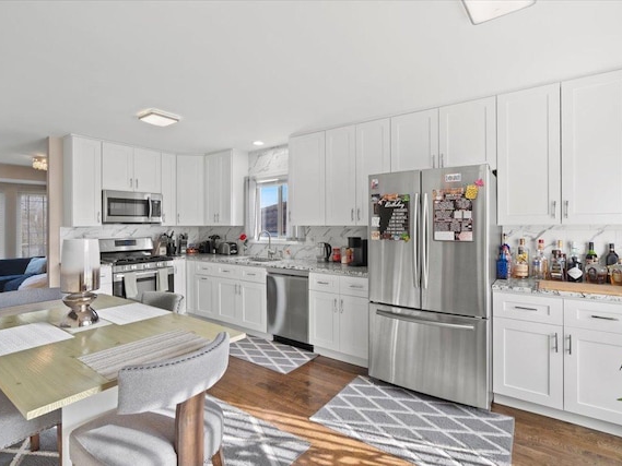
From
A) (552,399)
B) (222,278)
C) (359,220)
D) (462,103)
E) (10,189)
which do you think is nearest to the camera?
(552,399)

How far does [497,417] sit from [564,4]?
2486 millimetres

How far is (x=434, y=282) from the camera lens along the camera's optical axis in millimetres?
2513

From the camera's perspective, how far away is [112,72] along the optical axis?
7.84 feet

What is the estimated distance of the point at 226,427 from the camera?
7.31 feet

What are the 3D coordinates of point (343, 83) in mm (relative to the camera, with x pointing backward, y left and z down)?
(-2552, -248, -1127)

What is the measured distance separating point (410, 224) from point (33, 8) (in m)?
2.54

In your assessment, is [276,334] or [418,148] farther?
[276,334]

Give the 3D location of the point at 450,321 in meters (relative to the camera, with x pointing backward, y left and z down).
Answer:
(-2.46, -1.02, 0.65)

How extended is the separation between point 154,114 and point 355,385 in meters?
2.99

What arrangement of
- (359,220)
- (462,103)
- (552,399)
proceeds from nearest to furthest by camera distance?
(552,399), (462,103), (359,220)

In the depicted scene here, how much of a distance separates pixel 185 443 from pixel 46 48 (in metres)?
2.34

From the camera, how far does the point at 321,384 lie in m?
2.82

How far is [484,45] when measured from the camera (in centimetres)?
200

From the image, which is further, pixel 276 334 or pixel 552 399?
pixel 276 334

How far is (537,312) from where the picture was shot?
2295mm

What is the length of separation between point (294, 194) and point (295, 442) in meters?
2.51

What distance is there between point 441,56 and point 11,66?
111 inches

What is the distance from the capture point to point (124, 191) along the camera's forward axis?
4.38 metres

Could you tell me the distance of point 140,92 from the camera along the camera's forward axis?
107 inches

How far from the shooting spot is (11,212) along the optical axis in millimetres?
6379

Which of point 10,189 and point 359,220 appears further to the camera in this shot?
point 10,189

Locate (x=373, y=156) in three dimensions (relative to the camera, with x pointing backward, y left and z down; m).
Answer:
(-3.33, -0.61, -0.75)
